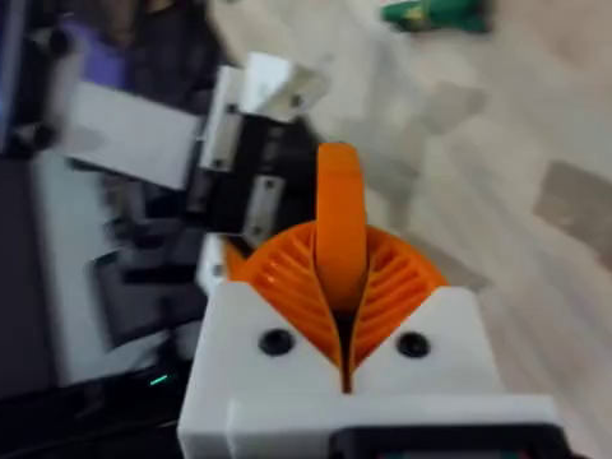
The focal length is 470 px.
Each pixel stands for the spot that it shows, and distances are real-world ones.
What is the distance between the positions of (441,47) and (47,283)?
1.65 m

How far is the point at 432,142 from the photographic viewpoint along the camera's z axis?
0.40 m

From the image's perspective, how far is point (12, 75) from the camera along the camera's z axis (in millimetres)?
309

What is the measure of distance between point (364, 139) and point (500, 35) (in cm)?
17.3

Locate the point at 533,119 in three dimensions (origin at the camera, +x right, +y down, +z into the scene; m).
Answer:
(0.160, -0.077, 0.317)

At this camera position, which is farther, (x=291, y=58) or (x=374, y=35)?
(x=291, y=58)

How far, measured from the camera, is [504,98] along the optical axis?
336 millimetres

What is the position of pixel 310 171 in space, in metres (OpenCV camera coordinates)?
(0.006, -0.067, 0.538)

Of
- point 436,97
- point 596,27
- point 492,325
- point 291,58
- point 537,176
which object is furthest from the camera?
point 291,58

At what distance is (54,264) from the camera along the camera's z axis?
169.6 centimetres

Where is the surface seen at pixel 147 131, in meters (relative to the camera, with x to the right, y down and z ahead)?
(-0.112, -0.069, 0.336)

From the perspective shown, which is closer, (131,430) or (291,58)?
(291,58)

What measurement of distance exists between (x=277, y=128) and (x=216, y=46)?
1.710ft

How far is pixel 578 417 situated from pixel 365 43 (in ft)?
1.22

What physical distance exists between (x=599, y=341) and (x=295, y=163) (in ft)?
1.18

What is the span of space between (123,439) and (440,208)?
113.4 cm

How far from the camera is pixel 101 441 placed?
1202mm

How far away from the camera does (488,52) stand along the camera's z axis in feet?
1.13

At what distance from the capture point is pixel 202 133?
33.8cm

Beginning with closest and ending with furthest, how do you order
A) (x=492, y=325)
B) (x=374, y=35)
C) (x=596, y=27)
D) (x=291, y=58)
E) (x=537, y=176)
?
(x=596, y=27) < (x=537, y=176) < (x=492, y=325) < (x=374, y=35) < (x=291, y=58)

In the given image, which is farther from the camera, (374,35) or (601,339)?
(374,35)

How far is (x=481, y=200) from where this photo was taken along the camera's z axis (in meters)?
0.36

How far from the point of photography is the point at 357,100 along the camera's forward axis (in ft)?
1.58
